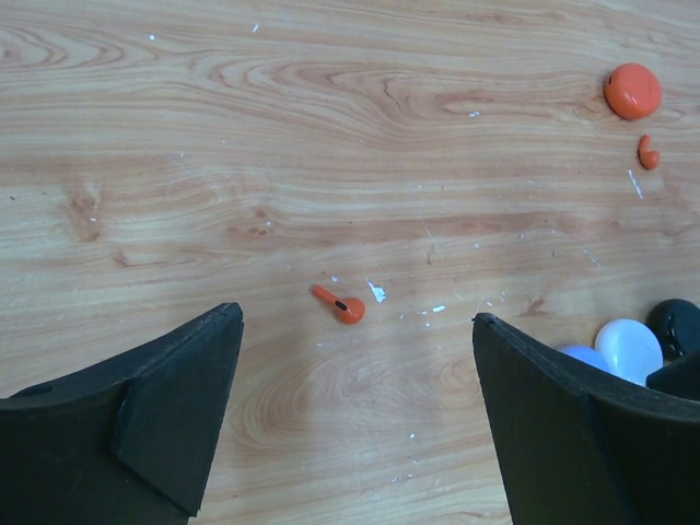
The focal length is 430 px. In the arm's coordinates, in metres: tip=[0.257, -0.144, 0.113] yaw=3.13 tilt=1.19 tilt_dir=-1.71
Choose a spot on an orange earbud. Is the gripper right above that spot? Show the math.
Orange earbud: pixel (648, 158)
Going straight down, the gripper lands at: (303, 348)
Gap right in the picture ~ 0.281 m
Gap up in the picture ~ 0.172 m
Picture right, in the arm's axes = (cos(yaw), sin(yaw)) = (cos(3.13), sin(3.13)) = (-1.000, 0.012)
Picture up, in the arm's axes = (-sin(yaw), cos(yaw)) = (-0.012, -1.000)
Move = gap right * picture right + gap up * picture up = 0.281 * (-1.000, 0.012) + 0.172 * (-0.012, -1.000) = (-0.283, -0.169) m
New position = tip + move = (0.257, -0.144) + (-0.283, -0.169) = (-0.026, -0.313) m
Distance to move = sqrt((-0.283)**2 + (-0.169)**2) = 0.330 m
Lined up (within 0.02 m)? 0.330 >= 0.02, so no
